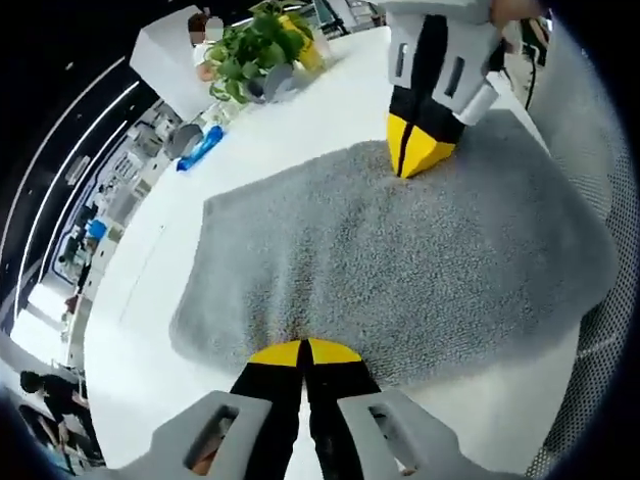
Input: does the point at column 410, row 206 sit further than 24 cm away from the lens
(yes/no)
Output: No
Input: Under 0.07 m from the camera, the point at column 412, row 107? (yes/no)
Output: No
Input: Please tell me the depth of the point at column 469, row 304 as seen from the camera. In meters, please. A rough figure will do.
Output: Maybe 0.09 m.
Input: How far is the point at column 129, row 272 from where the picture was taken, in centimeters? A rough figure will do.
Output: Roughly 37 cm from the viewpoint.
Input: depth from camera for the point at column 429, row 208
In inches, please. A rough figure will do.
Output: That's 5 in.
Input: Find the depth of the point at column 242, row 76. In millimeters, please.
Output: 443 mm.
